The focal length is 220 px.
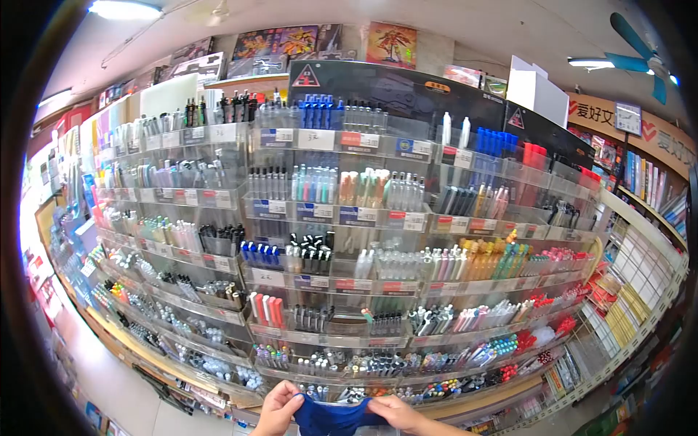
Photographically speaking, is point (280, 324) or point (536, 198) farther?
point (536, 198)

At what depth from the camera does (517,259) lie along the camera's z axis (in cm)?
33.8

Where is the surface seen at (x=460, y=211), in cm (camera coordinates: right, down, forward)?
(15.6, -1.2, 33.4)

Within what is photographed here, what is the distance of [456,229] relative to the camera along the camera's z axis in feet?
1.122

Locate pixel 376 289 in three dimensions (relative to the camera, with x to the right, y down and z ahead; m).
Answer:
(0.022, 0.110, 0.337)

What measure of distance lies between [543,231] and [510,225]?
12.0cm

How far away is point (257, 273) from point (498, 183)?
1.482 feet

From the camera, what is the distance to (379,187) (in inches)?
12.09

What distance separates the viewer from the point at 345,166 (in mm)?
353

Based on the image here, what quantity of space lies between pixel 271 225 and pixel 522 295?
1.896 feet

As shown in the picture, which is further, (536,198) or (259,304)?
(536,198)

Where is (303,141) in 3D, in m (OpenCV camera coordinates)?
(-0.089, -0.115, 0.314)

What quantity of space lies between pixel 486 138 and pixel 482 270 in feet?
0.761

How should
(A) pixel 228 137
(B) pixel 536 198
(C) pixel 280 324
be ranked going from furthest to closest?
(B) pixel 536 198 → (C) pixel 280 324 → (A) pixel 228 137

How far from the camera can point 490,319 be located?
360 millimetres

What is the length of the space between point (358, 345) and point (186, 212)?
1.330ft

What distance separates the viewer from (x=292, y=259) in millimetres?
309

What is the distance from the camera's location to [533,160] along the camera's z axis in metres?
0.355

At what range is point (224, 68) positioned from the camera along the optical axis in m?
1.395

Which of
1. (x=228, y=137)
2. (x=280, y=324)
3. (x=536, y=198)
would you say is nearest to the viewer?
(x=228, y=137)

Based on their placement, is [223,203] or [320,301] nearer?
[223,203]

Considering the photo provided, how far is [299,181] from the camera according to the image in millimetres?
302

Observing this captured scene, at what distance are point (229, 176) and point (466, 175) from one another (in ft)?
1.359
